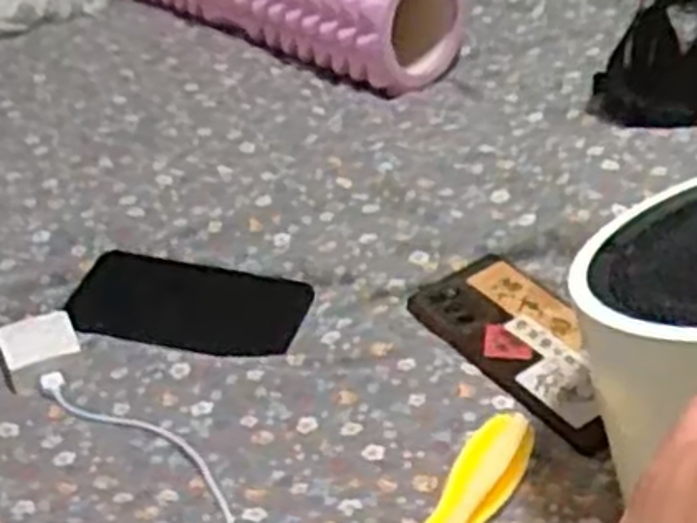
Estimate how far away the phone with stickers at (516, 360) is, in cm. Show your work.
Edges: (414, 290), (606, 450)
True span ≈ 14.6 cm
Apparent span = √((606 - 414)² + (450 - 290)²) = 250 px
Focal length ≈ 1040 px
Distance = focal length × true span / apparent span = 1040 × 14.6 / 250 = 60.7 cm
